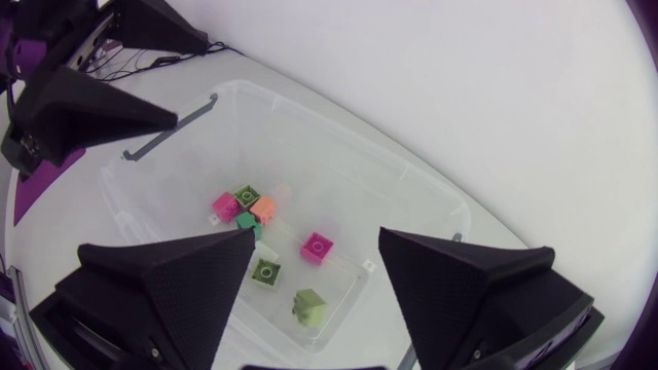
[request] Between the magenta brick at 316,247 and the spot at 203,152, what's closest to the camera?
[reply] the spot at 203,152
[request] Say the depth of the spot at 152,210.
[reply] around 30.3 centimetres
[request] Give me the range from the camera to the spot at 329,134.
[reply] around 22.0 centimetres
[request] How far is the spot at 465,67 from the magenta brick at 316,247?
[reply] around 37.6 centimetres
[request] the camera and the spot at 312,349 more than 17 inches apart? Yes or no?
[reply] no
